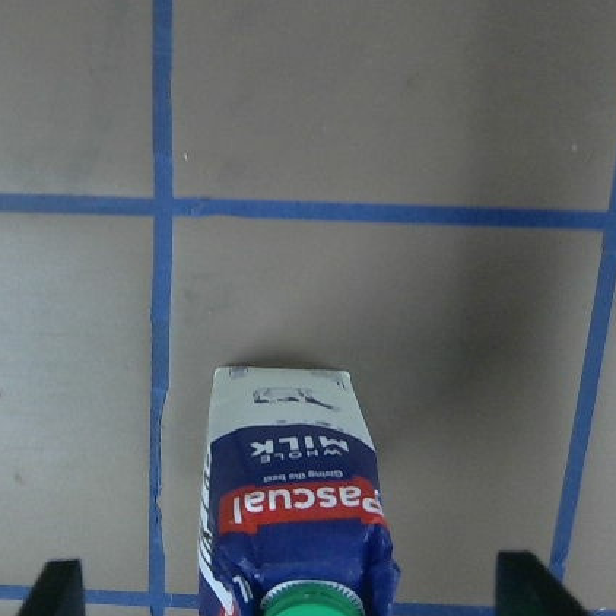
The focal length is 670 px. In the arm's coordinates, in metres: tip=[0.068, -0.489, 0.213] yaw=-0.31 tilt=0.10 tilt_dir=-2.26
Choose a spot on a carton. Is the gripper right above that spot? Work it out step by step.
Carton: pixel (294, 510)
Where the gripper would land: (277, 434)
Gap right in the image ≈ 0.004 m
Gap up in the image ≈ -0.009 m
Image right, in the arm's axes = (cos(yaw), sin(yaw)) = (cos(-0.31), sin(-0.31)) = (0.952, -0.305)
Image up, in the arm's axes = (-sin(yaw), cos(yaw)) = (0.305, 0.952)
Move = gap right × image right + gap up × image up = 0.004 × (0.952, -0.305) + (-0.009) × (0.305, 0.952) = (0.001, -0.010) m
New position = tip + move = (0.068, -0.489) + (0.001, -0.010) = (0.069, -0.499) m
Length of the move = √(0.001² + (-0.010)²) = 0.010 m
Lined up (within 0.02 m)? 0.010 < 0.02, so yes
